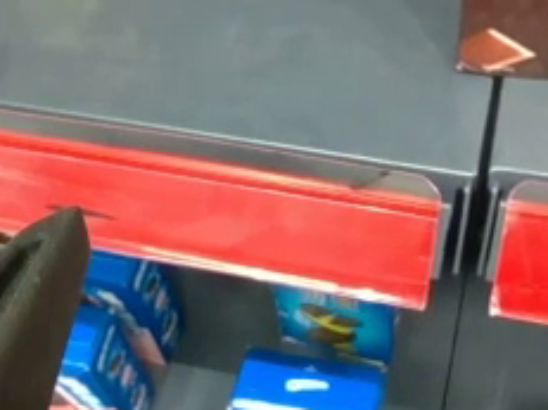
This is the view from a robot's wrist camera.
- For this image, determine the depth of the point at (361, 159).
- 10.1 inches
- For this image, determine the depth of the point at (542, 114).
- 10.1 inches
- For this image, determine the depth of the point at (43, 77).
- 11.7 inches
